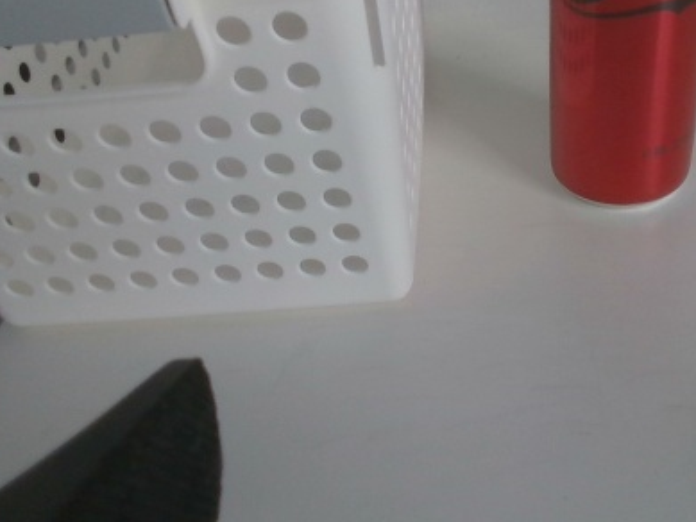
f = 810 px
Where does the can seen at (630, 31) sit relative to the end effector, in its frame, along all three axes? Say it as you would aloud. Right by two inches; up by one inch; forward by seven inches
Work out how much the end effector should move sideways and vertically to point at the grey-lined slot handle seen at (31, 13). Say it as you would aloud. Left by four inches; up by two inches
Measure the sideways offset of the dustbin seen at (192, 147) from the jaws. Say it as you would aloud. Left by three inches
Looking at this photo, what's the depth of the dustbin seen at (192, 147)? Say it as you would aloud. Ten inches
